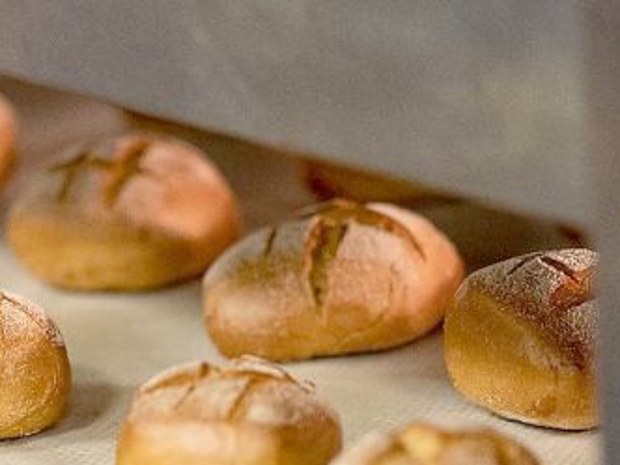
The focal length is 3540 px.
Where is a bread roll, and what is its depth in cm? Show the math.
Position in the image: (331, 284)
Edges: (204, 309), (460, 260)
Apparent span = sqrt((460 - 204)^2 + (309 - 260)^2) = 261 px
Actual span ≈ 11.3 cm
Depth = focal length * actual span / apparent span = 3540 * 11.3 / 261 = 153.3 cm
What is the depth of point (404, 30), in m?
1.216
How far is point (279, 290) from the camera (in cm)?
153.0
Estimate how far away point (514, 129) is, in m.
1.190
